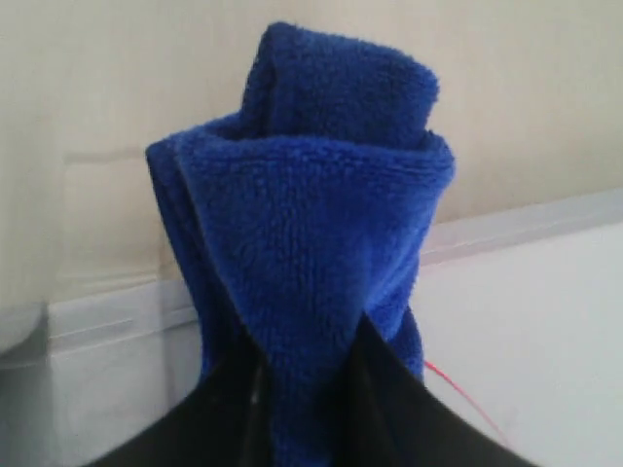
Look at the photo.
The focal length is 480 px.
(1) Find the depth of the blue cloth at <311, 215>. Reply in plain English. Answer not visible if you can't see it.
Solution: It's about 8.5 cm away.
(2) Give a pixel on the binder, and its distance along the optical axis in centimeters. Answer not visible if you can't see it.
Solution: not visible
